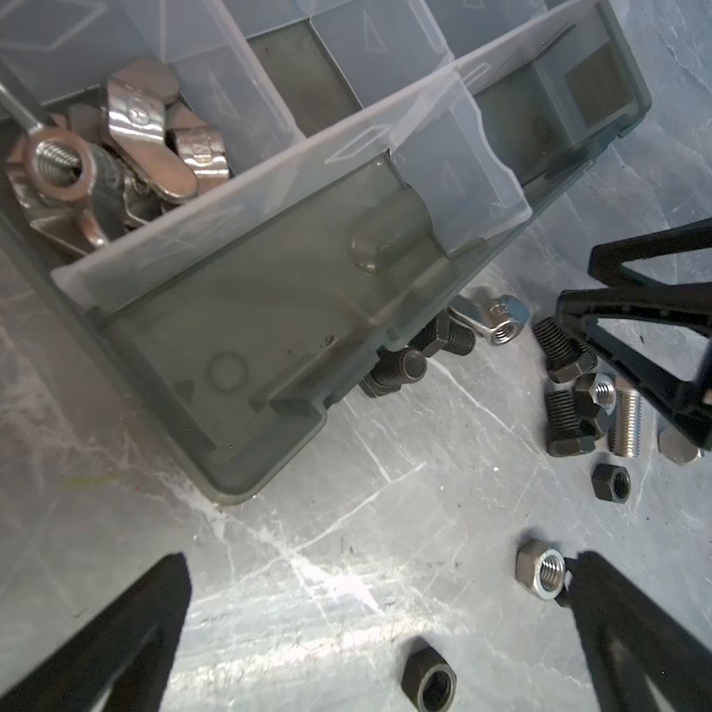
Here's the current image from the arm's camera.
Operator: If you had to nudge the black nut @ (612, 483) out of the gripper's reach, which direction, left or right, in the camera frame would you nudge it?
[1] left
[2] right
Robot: 2
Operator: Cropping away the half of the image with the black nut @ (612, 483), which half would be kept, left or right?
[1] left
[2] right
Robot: 1
